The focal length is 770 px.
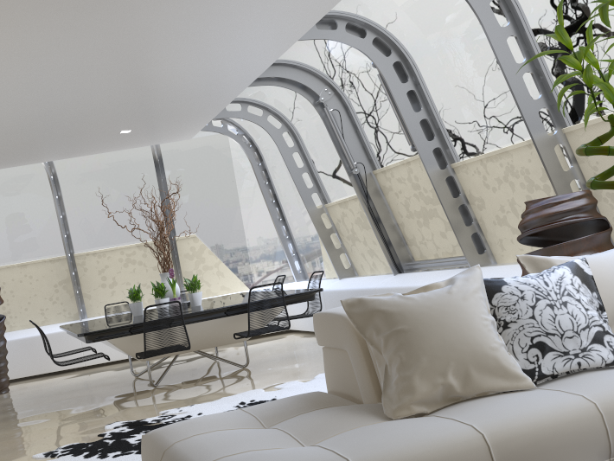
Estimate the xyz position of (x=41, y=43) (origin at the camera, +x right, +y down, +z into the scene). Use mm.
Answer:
(-1868, -1313, 5320)

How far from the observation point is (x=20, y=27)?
4.93 metres

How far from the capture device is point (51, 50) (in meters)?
5.51

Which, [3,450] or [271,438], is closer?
[271,438]

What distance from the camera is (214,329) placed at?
785cm

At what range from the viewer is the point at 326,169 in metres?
9.83

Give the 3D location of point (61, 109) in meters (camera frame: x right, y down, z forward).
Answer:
(-2.36, -1.17, 7.29)

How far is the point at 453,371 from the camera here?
2877 mm

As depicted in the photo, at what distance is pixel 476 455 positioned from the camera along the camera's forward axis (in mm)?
2461

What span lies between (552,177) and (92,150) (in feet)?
19.8

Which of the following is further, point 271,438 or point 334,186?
point 334,186

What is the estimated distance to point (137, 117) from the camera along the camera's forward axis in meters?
8.25

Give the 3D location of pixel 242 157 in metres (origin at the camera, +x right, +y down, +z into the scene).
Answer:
(-0.97, -1.10, 11.55)

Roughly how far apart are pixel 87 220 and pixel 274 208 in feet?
9.24

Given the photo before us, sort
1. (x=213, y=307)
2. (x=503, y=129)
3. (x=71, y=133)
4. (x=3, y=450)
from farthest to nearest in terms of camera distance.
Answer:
(x=71, y=133), (x=213, y=307), (x=503, y=129), (x=3, y=450)

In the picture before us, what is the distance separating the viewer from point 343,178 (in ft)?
31.2

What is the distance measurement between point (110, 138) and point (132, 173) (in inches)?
85.8

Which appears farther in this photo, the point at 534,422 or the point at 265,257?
the point at 265,257

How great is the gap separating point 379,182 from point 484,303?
221 inches

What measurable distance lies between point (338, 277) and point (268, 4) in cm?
532

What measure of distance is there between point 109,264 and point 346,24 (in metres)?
5.97

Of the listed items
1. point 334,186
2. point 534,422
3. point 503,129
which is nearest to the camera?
point 534,422

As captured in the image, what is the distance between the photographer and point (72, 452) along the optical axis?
17.7 feet
